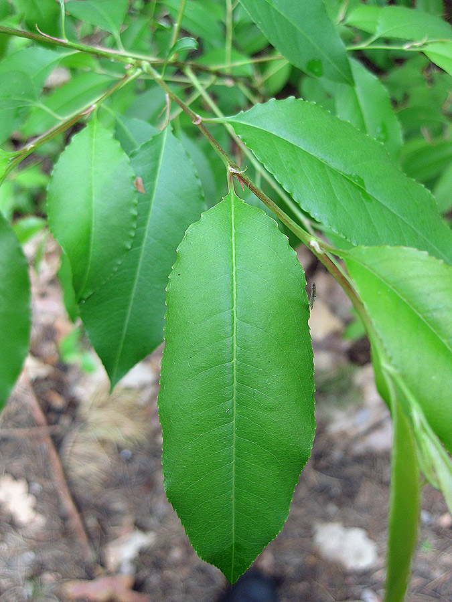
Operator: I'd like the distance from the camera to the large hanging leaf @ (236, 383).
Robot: 14.8 cm
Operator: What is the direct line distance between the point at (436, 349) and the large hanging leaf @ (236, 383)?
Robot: 5.0 cm
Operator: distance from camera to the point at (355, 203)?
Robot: 15.9 cm
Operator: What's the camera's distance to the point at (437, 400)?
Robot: 14.2 cm
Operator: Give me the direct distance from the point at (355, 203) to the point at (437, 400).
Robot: 5.6 cm
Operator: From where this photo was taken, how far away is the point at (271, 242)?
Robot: 15.2 cm
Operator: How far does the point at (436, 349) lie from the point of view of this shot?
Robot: 14.3 cm
